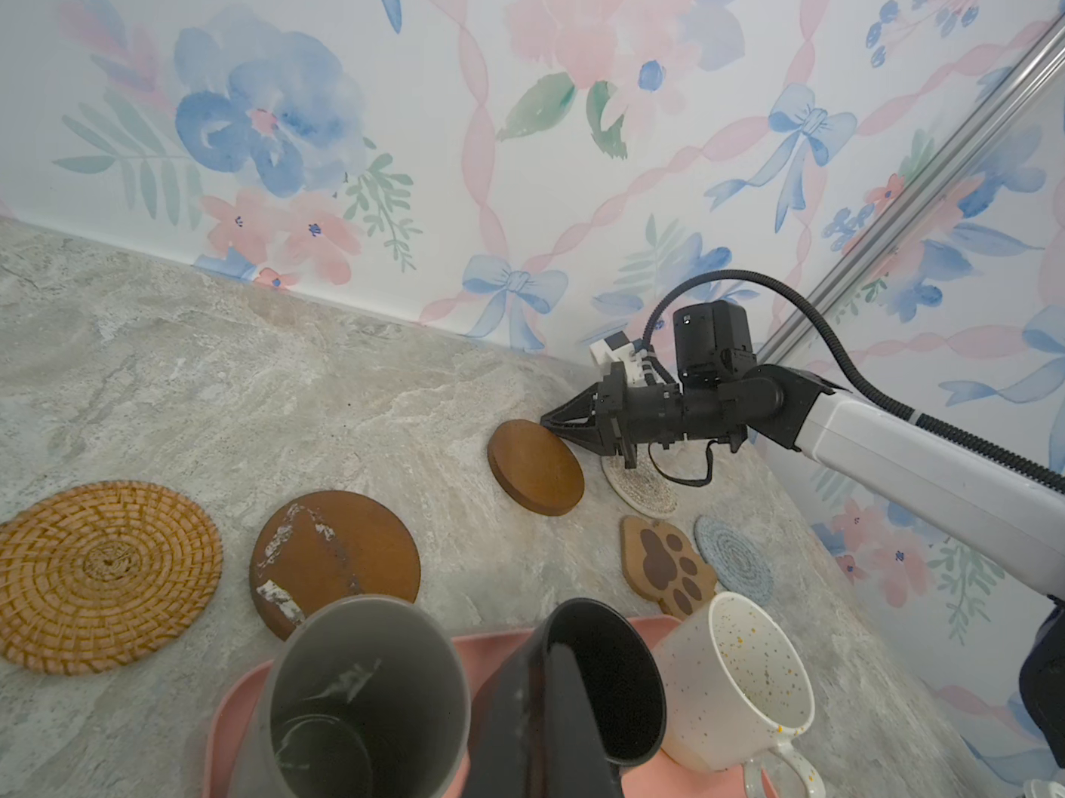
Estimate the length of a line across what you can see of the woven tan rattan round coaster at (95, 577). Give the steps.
Physical size ~ 10.3 cm
Opposite edges: (61, 493), (129, 662)
Size in pixels = sqrt((129 - 61)**2 + (662 - 493)**2) = 182 px
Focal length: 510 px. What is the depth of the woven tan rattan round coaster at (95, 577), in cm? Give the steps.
Depth = focal length * physical size / size in pixels = 510 * 10.3 / 182 = 28.9 cm
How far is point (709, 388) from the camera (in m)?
0.509
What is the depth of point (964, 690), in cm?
62.9
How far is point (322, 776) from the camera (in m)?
0.260
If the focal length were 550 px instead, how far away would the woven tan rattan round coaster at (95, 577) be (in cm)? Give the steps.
Depth = focal length * physical size / size in pixels = 550 * 10.3 / 182 = 31.1 cm
